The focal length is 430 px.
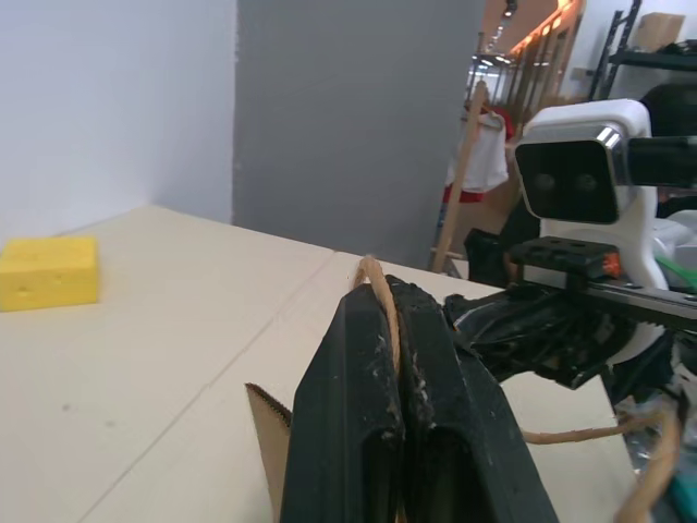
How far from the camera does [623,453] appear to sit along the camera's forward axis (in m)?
0.39

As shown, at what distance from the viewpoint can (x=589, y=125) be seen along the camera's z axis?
0.492 ft

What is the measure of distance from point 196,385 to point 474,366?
378 mm

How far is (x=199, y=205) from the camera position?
903 mm

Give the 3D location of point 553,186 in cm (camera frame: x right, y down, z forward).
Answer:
(7.8, -2.9, 16.3)

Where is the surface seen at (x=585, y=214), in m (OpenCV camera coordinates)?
(0.089, -0.019, 0.161)

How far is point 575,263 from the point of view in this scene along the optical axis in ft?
0.52

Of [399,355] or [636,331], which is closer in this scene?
[399,355]

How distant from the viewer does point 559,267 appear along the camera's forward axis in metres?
0.16

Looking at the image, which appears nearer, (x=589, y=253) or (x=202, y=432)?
(x=589, y=253)

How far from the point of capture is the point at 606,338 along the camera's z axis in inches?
6.41

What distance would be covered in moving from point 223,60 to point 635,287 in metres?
0.89

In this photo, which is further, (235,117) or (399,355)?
(235,117)

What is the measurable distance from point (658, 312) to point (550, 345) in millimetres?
36

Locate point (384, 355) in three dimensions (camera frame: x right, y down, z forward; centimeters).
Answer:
(0.6, 1.4, 6.6)

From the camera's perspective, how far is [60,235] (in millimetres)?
633

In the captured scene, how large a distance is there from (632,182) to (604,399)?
38.7cm

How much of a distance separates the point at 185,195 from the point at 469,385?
2.911 feet

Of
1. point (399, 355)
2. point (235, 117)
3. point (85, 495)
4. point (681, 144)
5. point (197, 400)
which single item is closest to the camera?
point (399, 355)

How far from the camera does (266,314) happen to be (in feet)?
1.69

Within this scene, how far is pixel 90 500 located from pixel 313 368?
1.021ft

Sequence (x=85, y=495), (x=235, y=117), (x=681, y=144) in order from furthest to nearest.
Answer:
1. (x=235, y=117)
2. (x=85, y=495)
3. (x=681, y=144)

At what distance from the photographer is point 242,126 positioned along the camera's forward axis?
3.054ft
